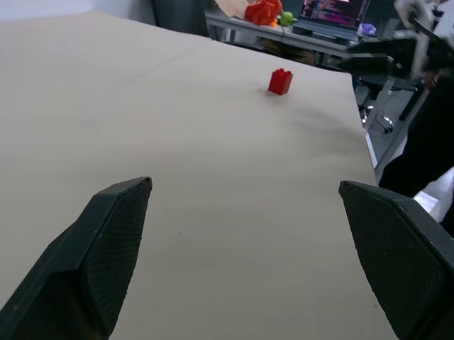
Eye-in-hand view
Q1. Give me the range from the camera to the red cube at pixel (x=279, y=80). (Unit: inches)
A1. The camera is 21.0 in from the red cube at pixel (x=279, y=80).

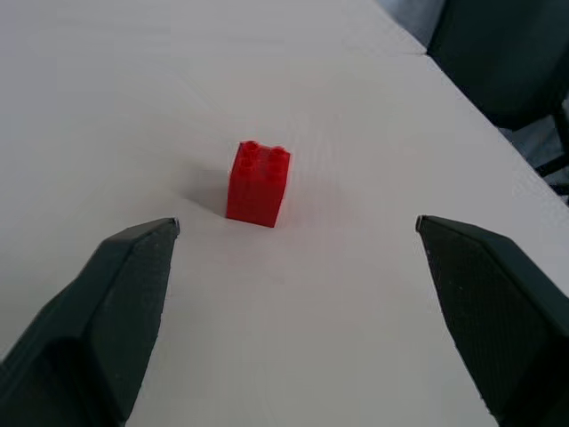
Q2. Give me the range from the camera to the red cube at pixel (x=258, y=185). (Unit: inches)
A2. The camera is 7.7 in from the red cube at pixel (x=258, y=185).

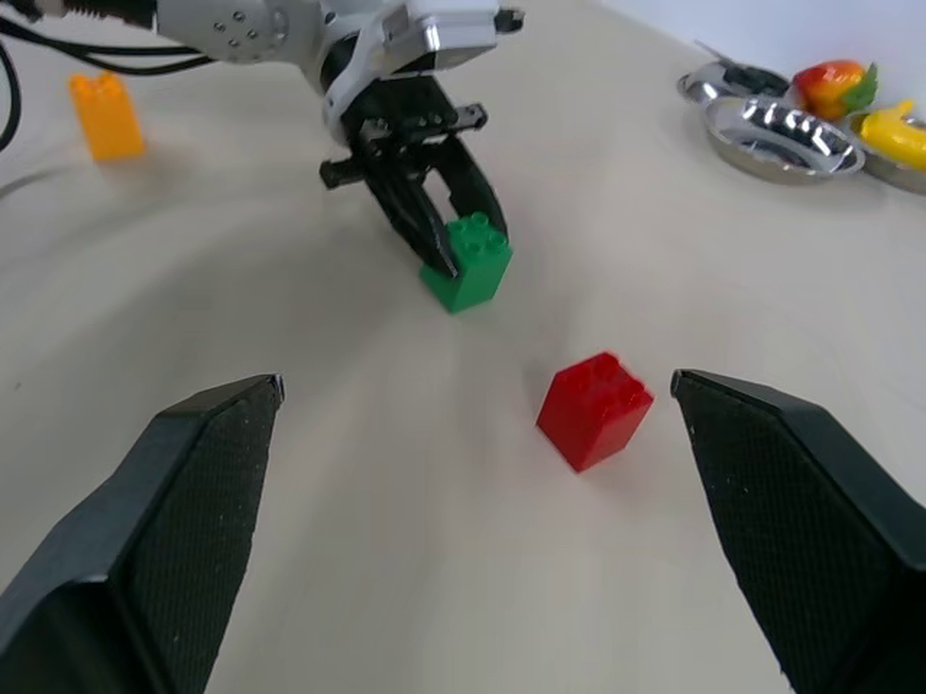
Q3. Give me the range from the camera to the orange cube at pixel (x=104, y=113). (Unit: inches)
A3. The camera is 13.0 in from the orange cube at pixel (x=104, y=113).

